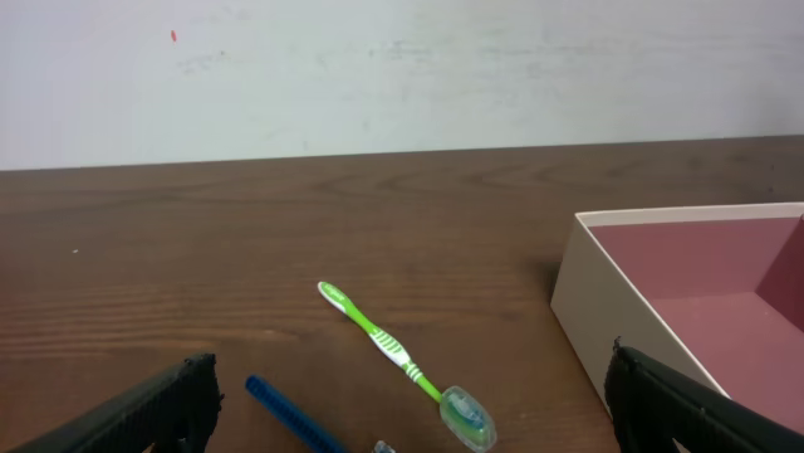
**The green toothbrush located at <392, 347> closer than 10 cm to the fingertips?
(1) Yes
(2) No**
2

